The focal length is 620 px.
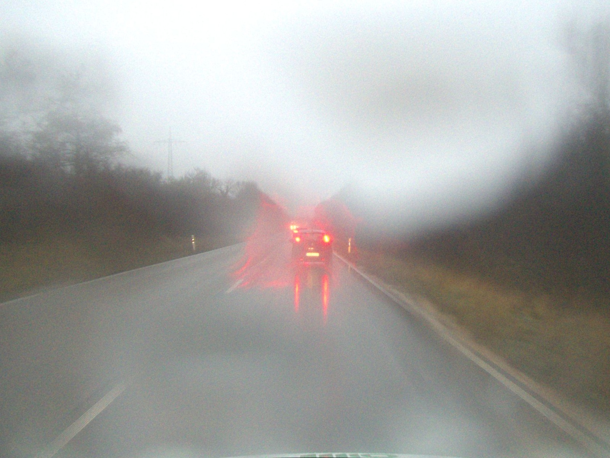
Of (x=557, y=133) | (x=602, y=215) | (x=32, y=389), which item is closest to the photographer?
(x=32, y=389)

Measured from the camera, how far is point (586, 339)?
8.56 meters

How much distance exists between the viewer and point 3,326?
9.16m

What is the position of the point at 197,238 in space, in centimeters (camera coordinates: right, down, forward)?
(-633, 55, 3642)

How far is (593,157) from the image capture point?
1617 centimetres

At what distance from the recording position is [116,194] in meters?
35.8

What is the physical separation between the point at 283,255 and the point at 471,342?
51.4 feet

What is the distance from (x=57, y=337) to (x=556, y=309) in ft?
33.6

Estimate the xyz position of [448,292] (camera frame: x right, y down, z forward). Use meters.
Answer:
(3.54, 1.51, 15.15)

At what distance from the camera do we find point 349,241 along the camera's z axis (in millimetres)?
36705

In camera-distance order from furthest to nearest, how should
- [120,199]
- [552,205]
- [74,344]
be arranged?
[120,199]
[552,205]
[74,344]

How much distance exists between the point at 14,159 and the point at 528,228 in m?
17.4

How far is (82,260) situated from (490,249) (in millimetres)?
16503

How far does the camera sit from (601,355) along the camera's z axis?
7.65 m

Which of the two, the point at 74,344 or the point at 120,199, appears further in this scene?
the point at 120,199

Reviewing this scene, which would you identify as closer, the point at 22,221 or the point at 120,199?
the point at 22,221

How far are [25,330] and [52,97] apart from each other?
33.1 meters

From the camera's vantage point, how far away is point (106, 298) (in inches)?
487

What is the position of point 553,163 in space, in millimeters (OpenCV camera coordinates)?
(7932, -2005, 19521)

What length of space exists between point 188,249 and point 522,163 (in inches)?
849

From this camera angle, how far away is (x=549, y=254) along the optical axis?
1740 centimetres

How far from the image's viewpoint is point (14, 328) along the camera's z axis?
9.23 metres

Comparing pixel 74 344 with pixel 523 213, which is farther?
pixel 523 213
